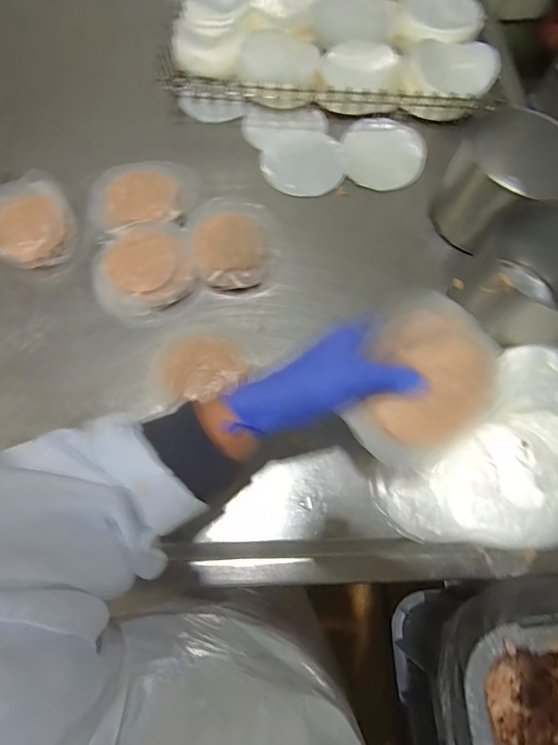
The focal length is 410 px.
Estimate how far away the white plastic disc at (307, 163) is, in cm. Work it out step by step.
Edge pixels: (259, 163), (344, 163)
True span ≈ 12.4 cm
Span in pixels = 344 − 259 = 85 px
Distance from the camera = focal length × true span ÷ span in pixels = 410 × 12.4 ÷ 85 = 59.8 cm
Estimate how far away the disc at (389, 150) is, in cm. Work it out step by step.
Edge pixels: (342, 154), (427, 154)
True span ≈ 12.6 cm
Span in pixels = 427 − 342 = 85 px
Distance from the camera = focal length × true span ÷ span in pixels = 410 × 12.6 ÷ 85 = 60.8 cm
